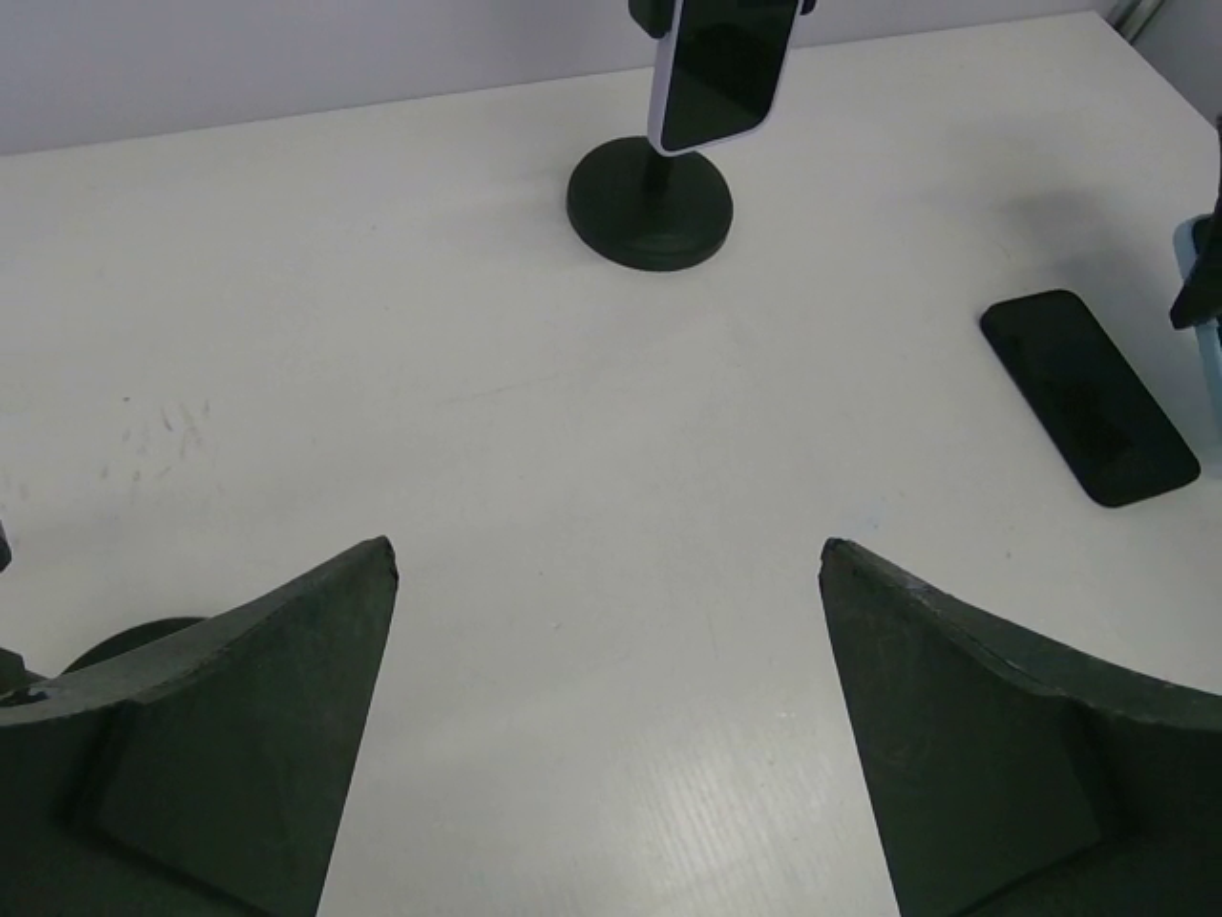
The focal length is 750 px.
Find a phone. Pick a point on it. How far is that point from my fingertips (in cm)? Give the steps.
Where the fingertips would meet: pixel (606, 557), depth: about 14.9 cm
Phone: pixel (1127, 453), depth: about 45.0 cm
Ahead = object depth - fingertip depth = 45.0 - 14.9 = 30.1 cm
Right of the fingertips: about 31.3 cm
Down from the fingertips: about -2.7 cm
Total distance = sqrt(ahead^2 + right^2 + down^2) = sqrt(30.1^2 + 31.3^2 + (-2.7)^2) = 43.5 cm
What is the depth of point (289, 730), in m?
0.101
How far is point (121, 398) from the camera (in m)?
0.398
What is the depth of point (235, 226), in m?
0.461
